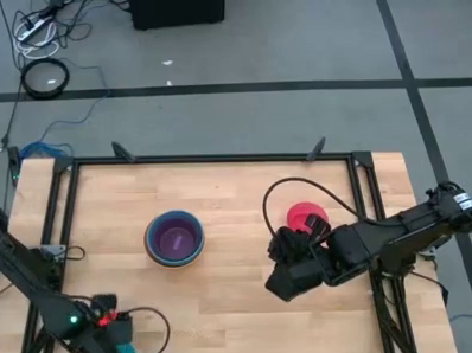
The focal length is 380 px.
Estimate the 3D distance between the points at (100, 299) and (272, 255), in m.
0.43
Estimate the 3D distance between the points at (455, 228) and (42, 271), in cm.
87.5
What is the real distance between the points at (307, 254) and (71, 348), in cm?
48.2
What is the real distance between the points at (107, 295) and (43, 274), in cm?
17.1
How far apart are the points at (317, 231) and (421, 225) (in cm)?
20.0
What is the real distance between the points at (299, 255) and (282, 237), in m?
0.05
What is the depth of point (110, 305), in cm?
87.7
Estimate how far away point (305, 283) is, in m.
0.63
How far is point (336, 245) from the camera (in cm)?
60.9
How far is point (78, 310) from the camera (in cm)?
70.1
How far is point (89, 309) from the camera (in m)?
0.73
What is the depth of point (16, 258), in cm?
66.2
